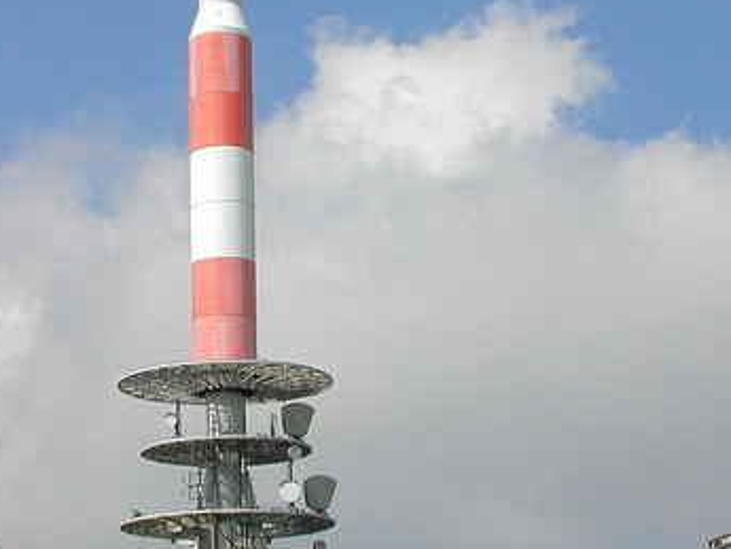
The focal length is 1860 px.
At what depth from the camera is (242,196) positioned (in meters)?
79.4

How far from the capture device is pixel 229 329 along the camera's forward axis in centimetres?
7961

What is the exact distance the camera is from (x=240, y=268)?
79.6 metres

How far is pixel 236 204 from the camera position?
79.1 m

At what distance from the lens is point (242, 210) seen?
79.3m
